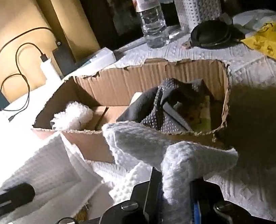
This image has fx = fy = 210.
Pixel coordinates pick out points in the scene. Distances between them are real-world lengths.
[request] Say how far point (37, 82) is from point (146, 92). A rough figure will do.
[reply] Around 41 cm.
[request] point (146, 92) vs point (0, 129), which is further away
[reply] Point (0, 129).
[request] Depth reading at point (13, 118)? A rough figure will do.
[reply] Around 47 cm.
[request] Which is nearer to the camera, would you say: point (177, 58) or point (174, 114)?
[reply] Point (174, 114).
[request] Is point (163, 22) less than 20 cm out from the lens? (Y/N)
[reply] N.
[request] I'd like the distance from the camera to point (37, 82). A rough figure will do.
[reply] Around 53 cm.
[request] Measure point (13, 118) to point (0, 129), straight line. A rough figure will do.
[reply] Around 5 cm.
